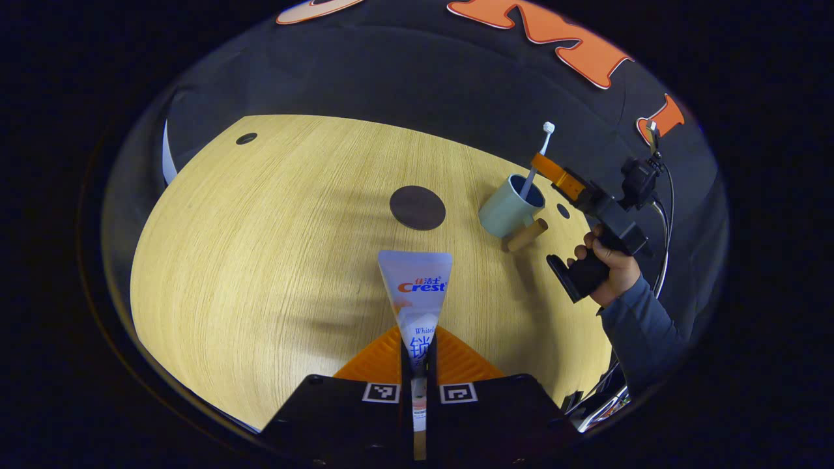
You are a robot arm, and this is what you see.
### How broad is the round dark coaster near (417, 208)?
about 9.8 cm

